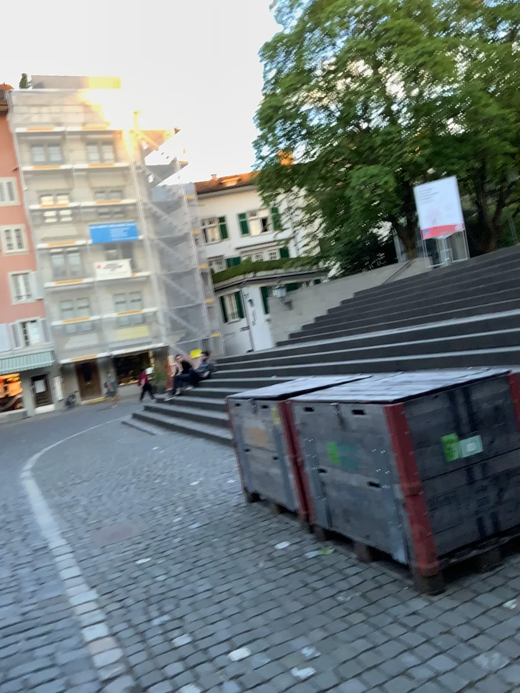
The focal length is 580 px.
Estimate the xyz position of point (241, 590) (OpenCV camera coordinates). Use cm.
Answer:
(-10, 140, 321)

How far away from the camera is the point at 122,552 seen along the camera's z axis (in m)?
4.28

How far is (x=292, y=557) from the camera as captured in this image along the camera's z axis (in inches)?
140

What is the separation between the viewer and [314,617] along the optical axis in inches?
108

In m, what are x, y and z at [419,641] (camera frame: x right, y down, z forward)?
(0.66, 1.25, 2.37)

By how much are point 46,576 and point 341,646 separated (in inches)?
96.3

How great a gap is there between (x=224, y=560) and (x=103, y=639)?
964 mm

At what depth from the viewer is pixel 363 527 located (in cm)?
333

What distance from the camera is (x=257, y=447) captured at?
4.64 metres

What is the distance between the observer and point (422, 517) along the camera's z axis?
2.78 metres

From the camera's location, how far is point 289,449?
159 inches

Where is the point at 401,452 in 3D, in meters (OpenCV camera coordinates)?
(0.70, 0.56, 2.83)

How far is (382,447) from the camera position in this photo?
297cm

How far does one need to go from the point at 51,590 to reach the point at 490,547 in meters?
2.73

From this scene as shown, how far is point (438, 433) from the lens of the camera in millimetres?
2859
